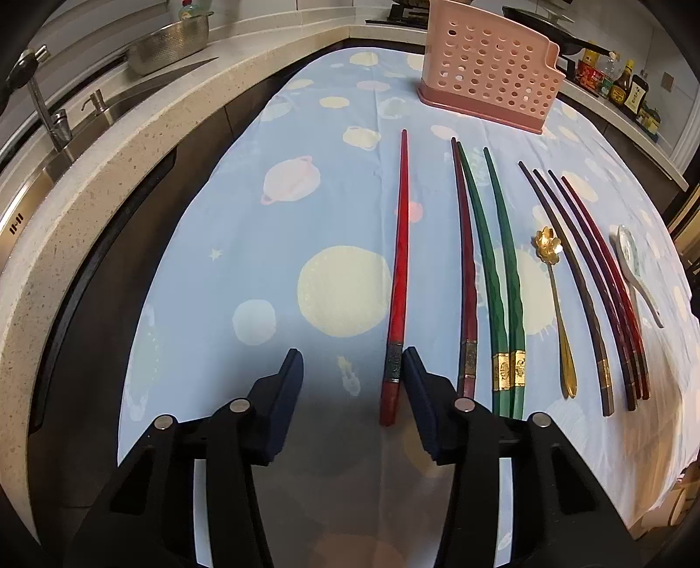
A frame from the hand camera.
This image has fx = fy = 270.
> Which is farther out, the surface at x=516, y=196 or the lone red chopstick @ x=398, y=271?
The surface at x=516, y=196.
> Which is closer to the camera if you compare the surface at x=161, y=103 and the surface at x=420, y=347?
The surface at x=420, y=347.
> Quick one: depth of the surface at x=558, y=404?
10.7 centimeters.
> How much deeper does the surface at x=261, y=68 sit in the image than the surface at x=309, y=292?
12.2 centimeters.
